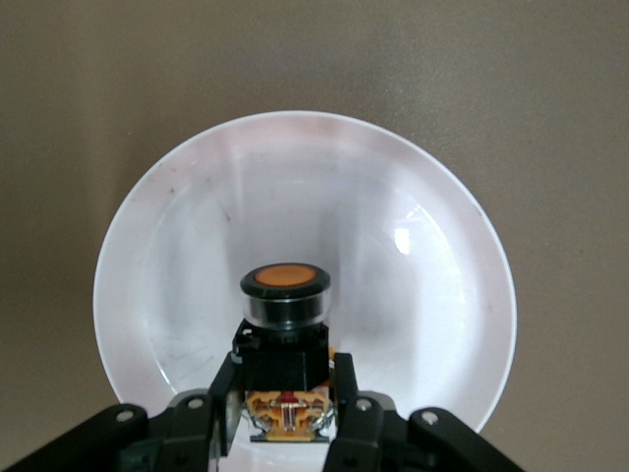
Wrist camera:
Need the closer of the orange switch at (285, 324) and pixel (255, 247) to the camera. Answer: The orange switch at (285, 324), I think.
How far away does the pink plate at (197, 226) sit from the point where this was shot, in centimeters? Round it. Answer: I'd say 17cm.
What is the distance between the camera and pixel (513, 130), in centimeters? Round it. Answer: Estimated at 16cm.
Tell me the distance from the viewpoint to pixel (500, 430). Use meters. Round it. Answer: It's about 0.19m away.
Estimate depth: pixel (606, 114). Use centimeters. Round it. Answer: Approximately 16cm.
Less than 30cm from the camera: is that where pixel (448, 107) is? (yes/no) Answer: Yes
